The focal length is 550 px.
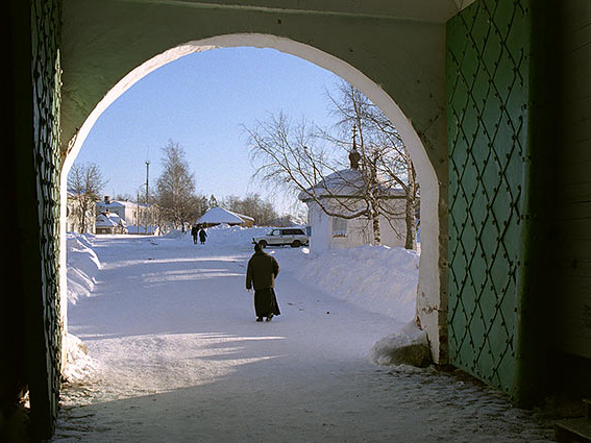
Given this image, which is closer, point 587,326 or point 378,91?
point 587,326

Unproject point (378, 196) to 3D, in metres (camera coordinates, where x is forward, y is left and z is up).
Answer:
(18.66, -2.85, 0.85)

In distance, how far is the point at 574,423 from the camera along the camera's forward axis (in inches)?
142

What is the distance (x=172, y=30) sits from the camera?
17.6 ft

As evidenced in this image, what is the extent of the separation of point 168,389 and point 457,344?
113 inches

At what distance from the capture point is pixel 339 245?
22771 mm

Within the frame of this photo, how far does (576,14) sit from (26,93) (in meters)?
4.21

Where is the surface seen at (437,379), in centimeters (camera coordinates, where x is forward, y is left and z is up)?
(532, -139, -155)

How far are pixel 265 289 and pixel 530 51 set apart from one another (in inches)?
259

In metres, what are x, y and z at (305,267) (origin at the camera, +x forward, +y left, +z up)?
(17.58, -0.34, -1.47)

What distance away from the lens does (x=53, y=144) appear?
460 centimetres

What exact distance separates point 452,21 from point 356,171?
14301mm

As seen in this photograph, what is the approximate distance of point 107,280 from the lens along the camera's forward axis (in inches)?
618

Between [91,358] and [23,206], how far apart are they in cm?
308

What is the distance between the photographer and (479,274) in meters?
5.10

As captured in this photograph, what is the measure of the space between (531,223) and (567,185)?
1.71ft

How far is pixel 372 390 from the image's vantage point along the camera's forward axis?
16.4 ft

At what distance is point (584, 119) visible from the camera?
4.33 meters

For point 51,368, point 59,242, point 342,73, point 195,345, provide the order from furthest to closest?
point 195,345 → point 342,73 → point 59,242 → point 51,368

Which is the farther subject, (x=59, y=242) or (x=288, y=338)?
(x=288, y=338)

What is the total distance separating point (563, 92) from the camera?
4579mm

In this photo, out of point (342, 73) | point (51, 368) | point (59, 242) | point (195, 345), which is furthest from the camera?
point (195, 345)
